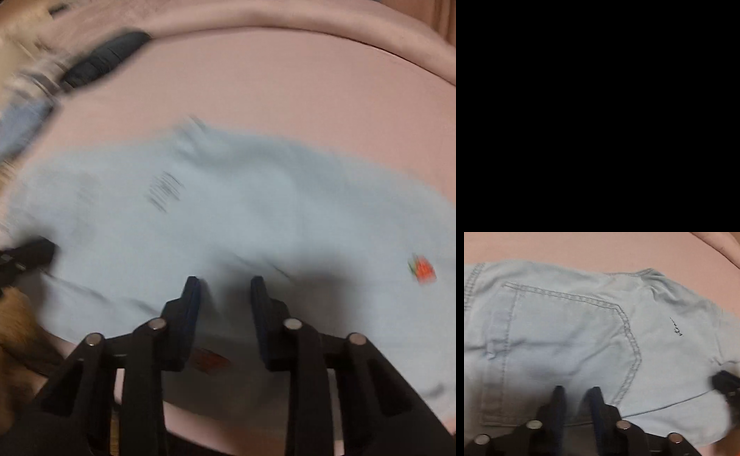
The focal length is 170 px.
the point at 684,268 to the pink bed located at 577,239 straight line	8 inches.
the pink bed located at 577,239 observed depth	8 inches.
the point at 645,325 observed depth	7 inches.
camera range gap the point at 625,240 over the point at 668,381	4 inches.
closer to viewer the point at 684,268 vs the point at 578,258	The point at 578,258.
